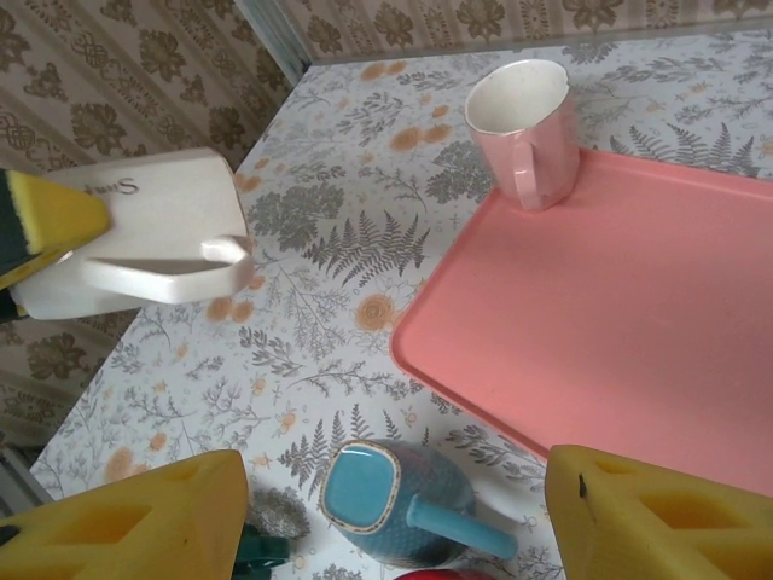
**Question:** Flicking between left and right images of a stereo camera here, which would appear to jump more: the lighter teal handle or the pale pink ceramic mug?
[A] the lighter teal handle [B] the pale pink ceramic mug
**Answer:** [A]

**Question:** In a depth map coloured red for near and blue for far, would the lighter teal handle be redder than the pale pink ceramic mug?
[A] yes [B] no
**Answer:** [A]

**Question:** Relative to the gripper, which way, left or right in the camera view, is the pale pink ceramic mug's sideways misalignment?
[A] right [B] left
**Answer:** [A]

**Question:** For a person standing where the camera is and facing the same way, which hand, left or right, is nearer to the pale pink ceramic mug?
[A] left [B] right
**Answer:** [B]

**Question:** If this picture were rotated 90 degrees clockwise, which of the lighter teal handle or the pale pink ceramic mug would be further left?
[A] the pale pink ceramic mug [B] the lighter teal handle
**Answer:** [B]

**Question:** If a horizontal line sweeps up the photo from its bottom edge, which would it touch first, the lighter teal handle or the pale pink ceramic mug?
[A] the pale pink ceramic mug [B] the lighter teal handle
**Answer:** [B]

